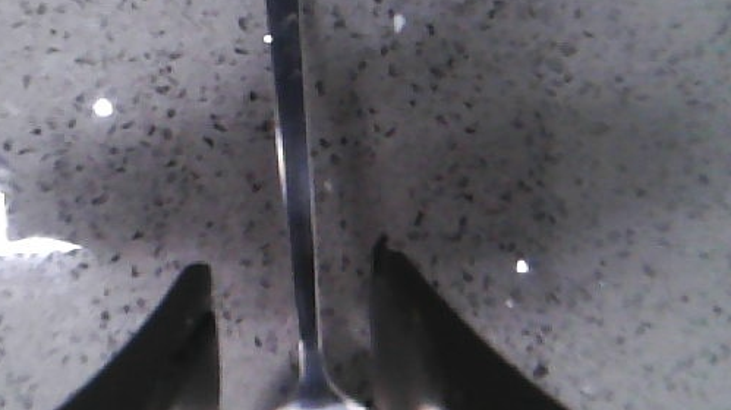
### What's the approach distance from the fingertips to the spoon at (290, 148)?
about 41 mm

